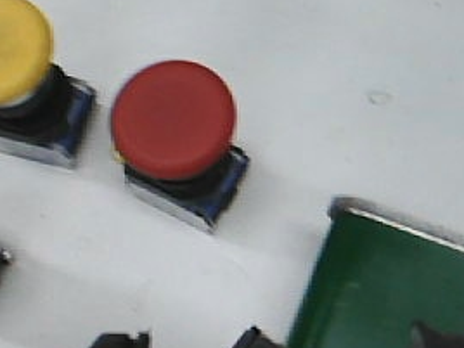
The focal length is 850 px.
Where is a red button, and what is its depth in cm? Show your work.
Location: (174, 120)
Endpoints: (111, 120), (234, 120)
Size in the image = 234 − 111 = 123 px
True size ≈ 3.7 cm
Depth = focal length × true size ÷ size in the image = 850 × 3.7 ÷ 123 = 25.6 cm
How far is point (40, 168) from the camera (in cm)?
32.7
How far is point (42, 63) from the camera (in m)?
0.26
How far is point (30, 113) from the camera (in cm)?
29.0
